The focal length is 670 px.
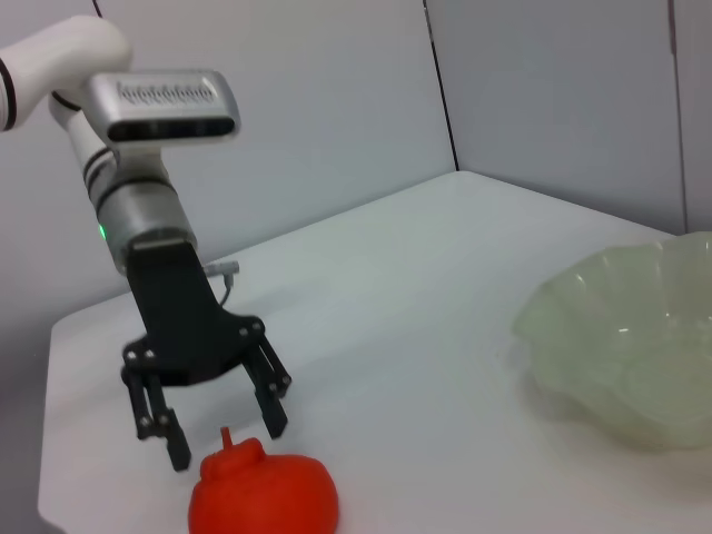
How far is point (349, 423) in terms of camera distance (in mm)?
508

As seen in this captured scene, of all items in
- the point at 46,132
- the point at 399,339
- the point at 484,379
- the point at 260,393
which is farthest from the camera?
the point at 46,132

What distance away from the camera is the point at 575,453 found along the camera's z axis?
16.68 inches

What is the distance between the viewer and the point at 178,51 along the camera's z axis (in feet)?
2.646

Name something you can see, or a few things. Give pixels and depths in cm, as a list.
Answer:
- fruit plate (624,335): 50.6 cm
- orange (264,496): 37.1 cm

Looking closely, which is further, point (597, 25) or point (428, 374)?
point (597, 25)

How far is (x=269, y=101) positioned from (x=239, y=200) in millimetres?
135

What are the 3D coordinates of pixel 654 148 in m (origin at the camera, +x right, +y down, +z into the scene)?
(0.283, -0.117, 0.662)

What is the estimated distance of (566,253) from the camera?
674 millimetres

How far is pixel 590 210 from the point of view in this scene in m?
0.750

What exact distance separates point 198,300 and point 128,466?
17.9cm

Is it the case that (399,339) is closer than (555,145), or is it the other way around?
(399,339)

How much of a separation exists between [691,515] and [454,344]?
241mm

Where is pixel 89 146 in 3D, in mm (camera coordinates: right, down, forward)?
(-196, -88, 487)

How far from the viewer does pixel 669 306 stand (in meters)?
0.510

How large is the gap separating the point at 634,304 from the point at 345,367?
0.781ft

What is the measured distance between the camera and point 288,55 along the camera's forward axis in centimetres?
86.0

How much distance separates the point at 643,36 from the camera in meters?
0.618
